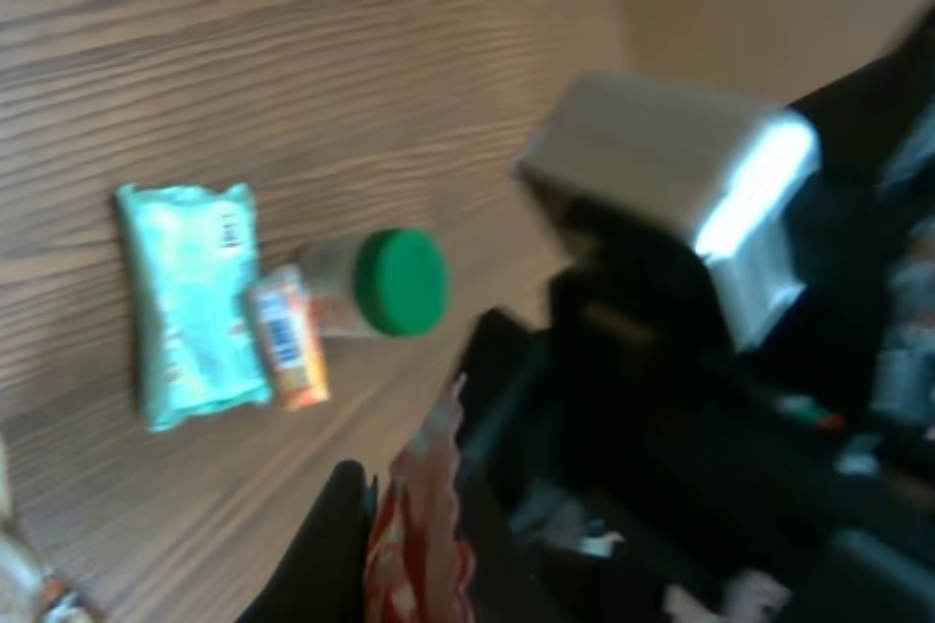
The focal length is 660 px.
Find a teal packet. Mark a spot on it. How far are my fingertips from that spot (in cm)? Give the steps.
Where the fingertips would meet: at (388, 493), depth ≈ 9.5 cm
Teal packet: at (187, 224), depth ≈ 36.1 cm
Ahead = object depth − fingertip depth = 36.1 − 9.5 = 26.6 cm
Right of the fingertips ≈ -11.3 cm
Down from the fingertips ≈ -5.3 cm
Distance = √(ahead² + right² + down²) = √(26.6² + (-11.3)² + (-5.3)²) = 29.4 cm
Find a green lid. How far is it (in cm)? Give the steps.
Pixel: (400, 274)
Edge pixels: (400, 230), (400, 333)
Apparent size = 333 − 230 = 103 px
Physical size ≈ 6.1 cm
Distance = focal length × physical size ÷ apparent size = 660 × 6.1 ÷ 103 = 39.1 cm
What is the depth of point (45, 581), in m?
0.294
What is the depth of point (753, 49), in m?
0.807
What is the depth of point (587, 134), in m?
0.112
